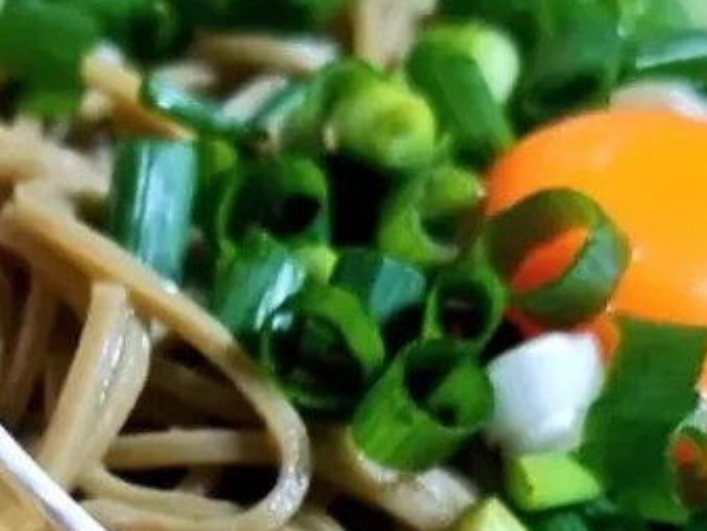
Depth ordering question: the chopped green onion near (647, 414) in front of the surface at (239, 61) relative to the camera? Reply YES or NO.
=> YES
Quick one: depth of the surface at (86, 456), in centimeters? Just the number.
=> 32.1
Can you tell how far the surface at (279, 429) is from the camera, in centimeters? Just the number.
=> 32.0
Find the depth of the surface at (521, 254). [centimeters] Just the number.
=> 32.5
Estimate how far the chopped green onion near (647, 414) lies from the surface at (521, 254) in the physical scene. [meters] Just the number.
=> 0.022
